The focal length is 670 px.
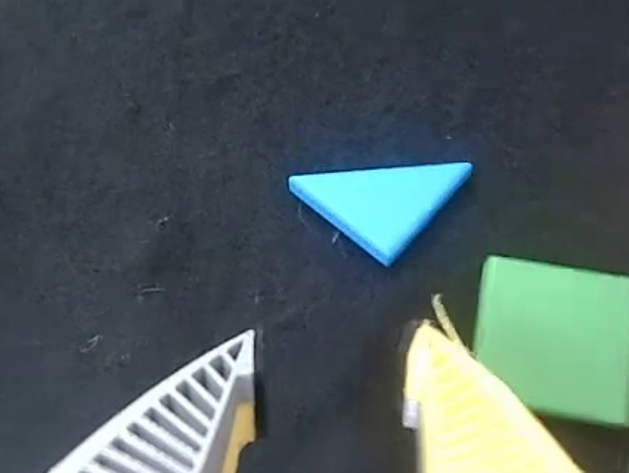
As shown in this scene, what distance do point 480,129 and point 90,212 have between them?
4.34 inches

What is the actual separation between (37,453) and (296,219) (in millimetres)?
89

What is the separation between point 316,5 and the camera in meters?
0.202

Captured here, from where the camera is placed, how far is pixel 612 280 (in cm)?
16.1

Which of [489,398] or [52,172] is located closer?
[489,398]

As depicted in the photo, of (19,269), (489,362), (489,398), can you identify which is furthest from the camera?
(19,269)

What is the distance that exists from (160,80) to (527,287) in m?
0.118

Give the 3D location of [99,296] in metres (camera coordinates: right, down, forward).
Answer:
(-0.058, 0.016, 0.179)

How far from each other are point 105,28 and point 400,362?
0.434 ft

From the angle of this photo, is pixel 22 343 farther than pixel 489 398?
Yes

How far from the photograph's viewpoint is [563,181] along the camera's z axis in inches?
7.07

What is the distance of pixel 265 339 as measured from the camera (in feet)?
0.567

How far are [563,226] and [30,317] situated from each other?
14.3 centimetres

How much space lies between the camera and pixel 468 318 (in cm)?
17.1

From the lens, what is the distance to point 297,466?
16.4cm

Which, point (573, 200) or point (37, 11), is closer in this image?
point (573, 200)

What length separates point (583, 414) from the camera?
154mm

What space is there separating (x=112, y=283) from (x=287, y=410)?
5.8 centimetres

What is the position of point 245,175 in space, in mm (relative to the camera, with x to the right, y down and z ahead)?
(-19, -17, 187)

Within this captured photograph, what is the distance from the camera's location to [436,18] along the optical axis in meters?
0.197

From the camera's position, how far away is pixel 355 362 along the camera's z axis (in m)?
0.170

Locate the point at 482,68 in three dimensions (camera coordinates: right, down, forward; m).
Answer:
(0.047, -0.047, 0.191)

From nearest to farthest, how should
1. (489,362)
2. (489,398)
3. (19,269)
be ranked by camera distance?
(489,398)
(489,362)
(19,269)
